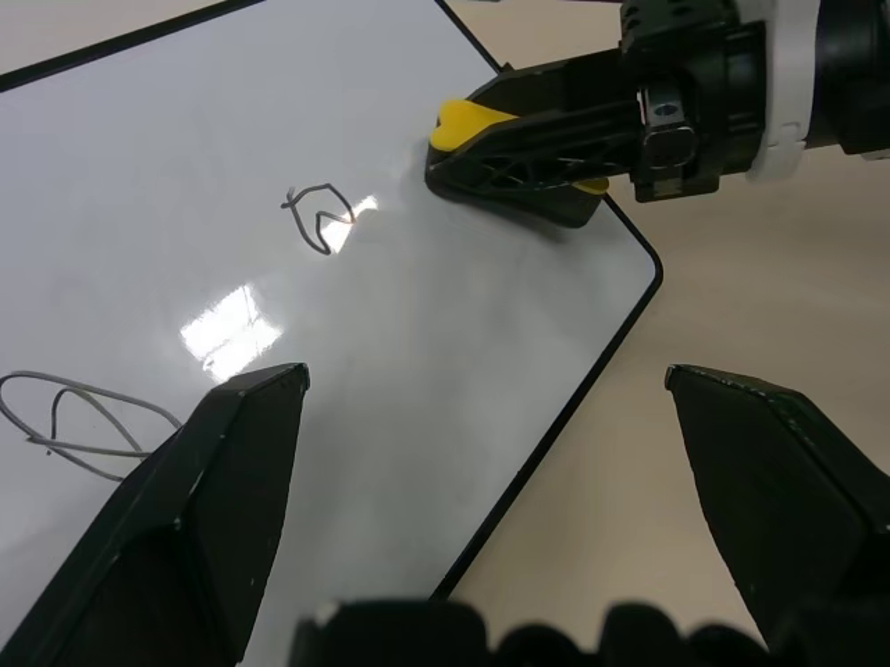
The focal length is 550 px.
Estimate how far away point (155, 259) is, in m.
0.15
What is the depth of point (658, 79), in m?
0.16
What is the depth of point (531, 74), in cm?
20.1
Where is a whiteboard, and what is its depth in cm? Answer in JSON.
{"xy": [449, 327], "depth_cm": 19.8}
